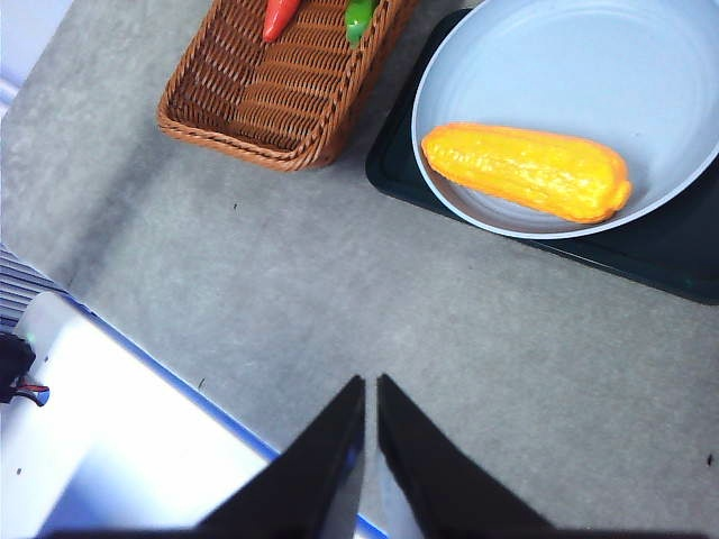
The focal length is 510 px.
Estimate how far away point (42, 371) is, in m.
0.491
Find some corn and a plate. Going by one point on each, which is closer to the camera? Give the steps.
Corn: pixel (527, 171), depth ≈ 30.1 cm
Plate: pixel (584, 67), depth ≈ 34.8 cm
Comparison: 30.1 < 34.8
Closer to the camera: corn
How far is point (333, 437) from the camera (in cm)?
8.9
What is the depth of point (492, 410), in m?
0.309
